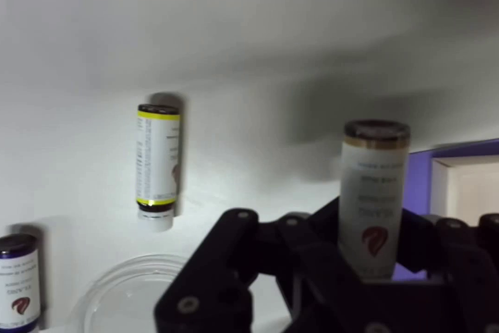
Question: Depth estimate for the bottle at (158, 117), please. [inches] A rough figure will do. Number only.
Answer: 8

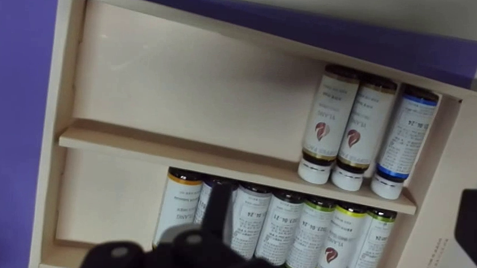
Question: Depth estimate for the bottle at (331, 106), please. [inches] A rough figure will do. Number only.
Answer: 10

